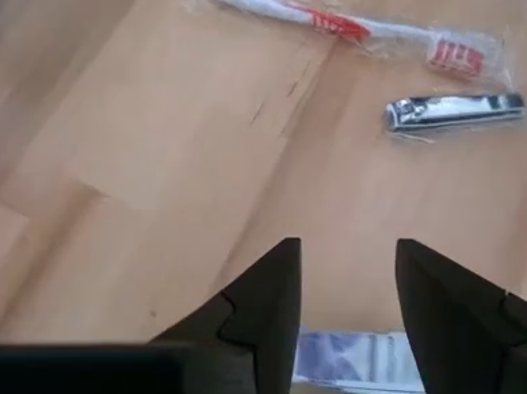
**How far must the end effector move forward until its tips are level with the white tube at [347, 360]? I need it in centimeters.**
5.3 cm

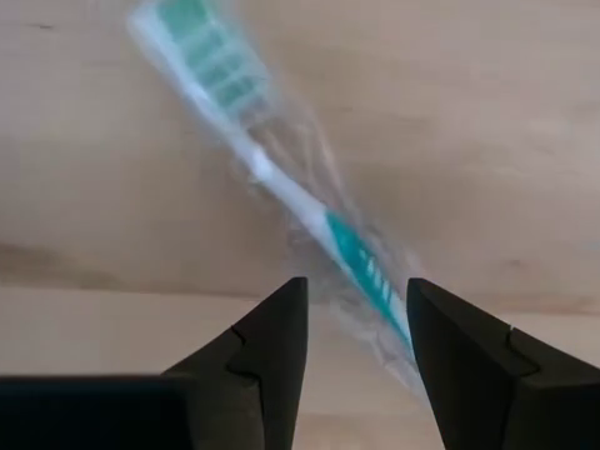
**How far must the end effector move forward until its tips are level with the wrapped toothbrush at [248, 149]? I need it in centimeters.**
1.5 cm

